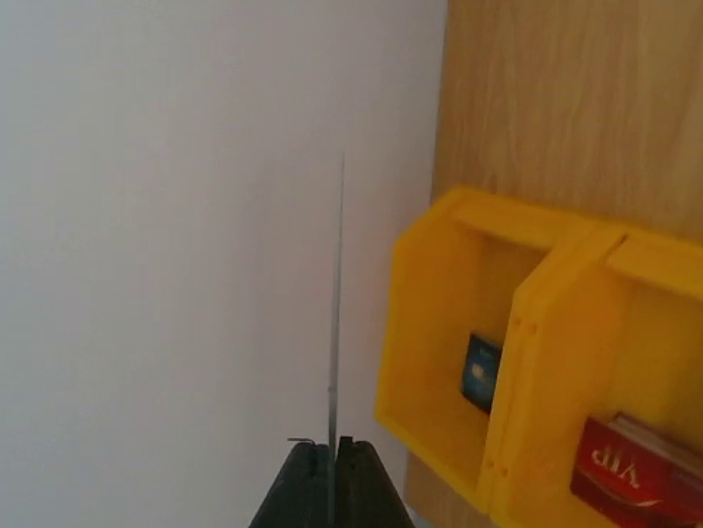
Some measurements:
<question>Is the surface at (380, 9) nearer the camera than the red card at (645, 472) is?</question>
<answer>no</answer>
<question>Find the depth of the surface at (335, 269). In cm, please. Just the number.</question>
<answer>44.3</answer>
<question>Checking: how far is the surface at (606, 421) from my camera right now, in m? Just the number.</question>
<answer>0.351</answer>
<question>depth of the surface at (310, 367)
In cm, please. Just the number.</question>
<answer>44.9</answer>
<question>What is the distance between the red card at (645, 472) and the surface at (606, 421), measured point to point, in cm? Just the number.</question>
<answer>4.2</answer>
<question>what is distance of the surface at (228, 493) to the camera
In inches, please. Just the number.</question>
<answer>16.9</answer>
